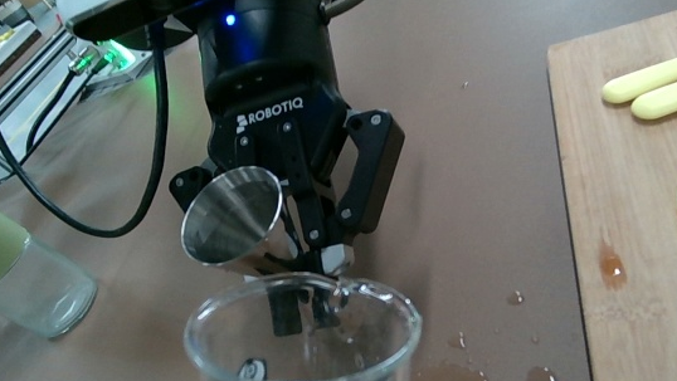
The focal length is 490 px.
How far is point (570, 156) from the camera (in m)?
0.310
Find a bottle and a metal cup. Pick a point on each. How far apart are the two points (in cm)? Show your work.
Bottle: pixel (9, 272), depth ≈ 42.1 cm
Metal cup: pixel (232, 230), depth ≈ 24.8 cm
Offset across the image ≈ 24.2 cm
Depth offset = 42.1 - 24.8 = 17.3 cm
Distance = √(offset across the image² + depth offset²) = √(24.2² + 17.3²) = 29.7 cm
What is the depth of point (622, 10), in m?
0.407
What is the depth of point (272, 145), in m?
0.274
